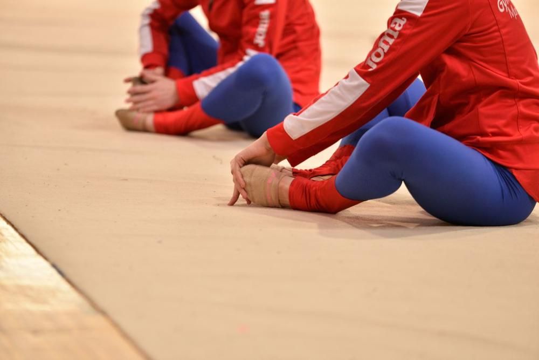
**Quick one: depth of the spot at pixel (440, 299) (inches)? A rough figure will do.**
100 inches

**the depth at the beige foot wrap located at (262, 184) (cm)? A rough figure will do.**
310 centimetres

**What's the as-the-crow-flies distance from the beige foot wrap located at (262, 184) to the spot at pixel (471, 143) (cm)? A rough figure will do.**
55 centimetres

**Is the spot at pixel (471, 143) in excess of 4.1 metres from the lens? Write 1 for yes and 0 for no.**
0

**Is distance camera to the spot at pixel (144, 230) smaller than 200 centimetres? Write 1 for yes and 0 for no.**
0

